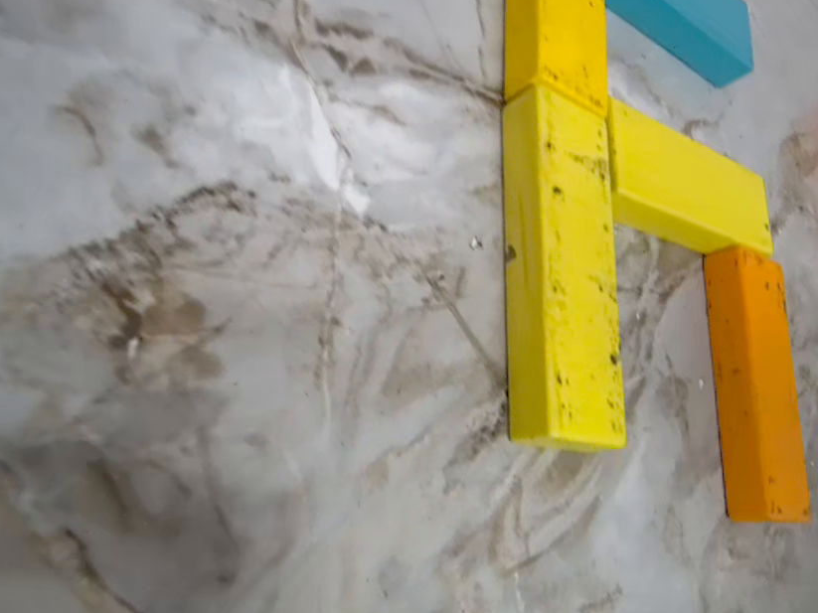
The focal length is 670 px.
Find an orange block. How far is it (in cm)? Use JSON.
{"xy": [758, 409], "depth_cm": 21.8}
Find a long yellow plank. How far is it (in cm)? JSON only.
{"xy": [560, 228], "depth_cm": 17.3}
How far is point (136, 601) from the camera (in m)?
0.11
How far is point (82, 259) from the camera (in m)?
0.12
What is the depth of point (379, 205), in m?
0.16
